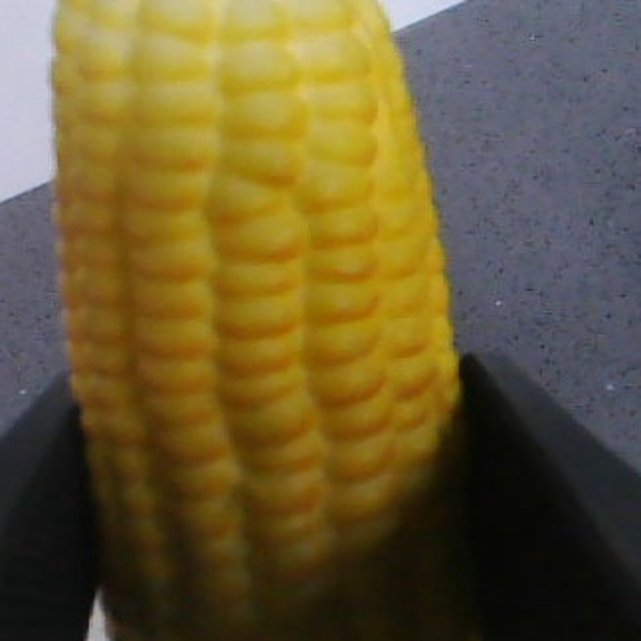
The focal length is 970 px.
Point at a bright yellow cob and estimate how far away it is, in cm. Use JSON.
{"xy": [256, 293], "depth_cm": 9.0}
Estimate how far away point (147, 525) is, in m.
0.10
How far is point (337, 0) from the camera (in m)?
0.09
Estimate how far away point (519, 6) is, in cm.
59.9
